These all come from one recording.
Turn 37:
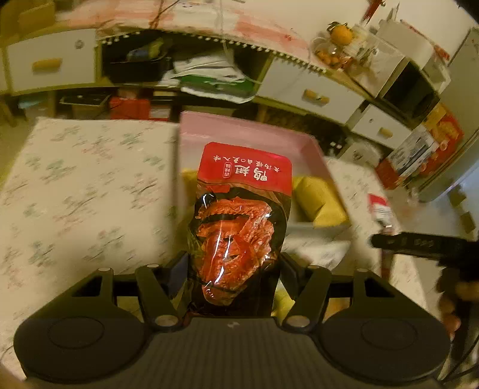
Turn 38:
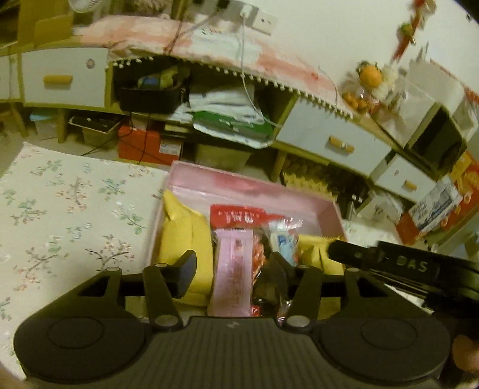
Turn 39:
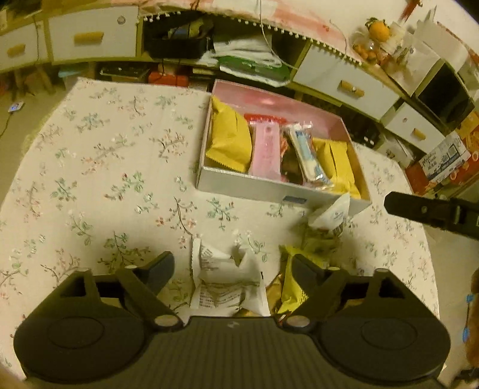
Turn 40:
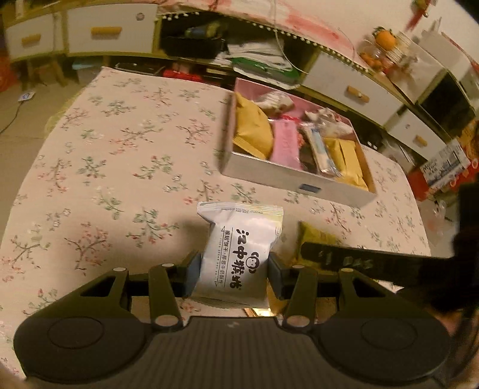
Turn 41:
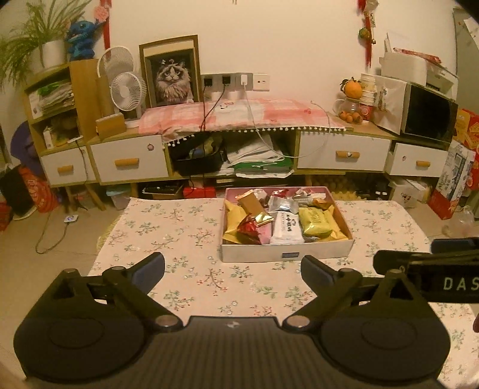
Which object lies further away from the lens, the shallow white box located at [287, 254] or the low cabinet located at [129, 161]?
low cabinet
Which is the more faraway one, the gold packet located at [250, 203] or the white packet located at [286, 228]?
gold packet
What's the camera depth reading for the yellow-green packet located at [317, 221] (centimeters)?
38.8
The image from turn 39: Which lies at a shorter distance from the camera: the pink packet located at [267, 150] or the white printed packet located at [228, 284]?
white printed packet
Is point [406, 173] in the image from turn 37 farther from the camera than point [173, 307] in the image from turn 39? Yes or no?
Yes
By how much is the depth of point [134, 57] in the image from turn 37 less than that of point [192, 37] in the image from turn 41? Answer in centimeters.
34.2
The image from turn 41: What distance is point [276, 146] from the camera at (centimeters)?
98.7
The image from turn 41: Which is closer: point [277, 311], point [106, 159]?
point [277, 311]
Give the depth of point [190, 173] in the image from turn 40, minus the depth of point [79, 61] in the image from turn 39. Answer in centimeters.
-26.9
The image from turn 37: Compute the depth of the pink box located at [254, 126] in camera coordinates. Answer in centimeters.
37.4
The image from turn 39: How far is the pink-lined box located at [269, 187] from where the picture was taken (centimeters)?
26.3
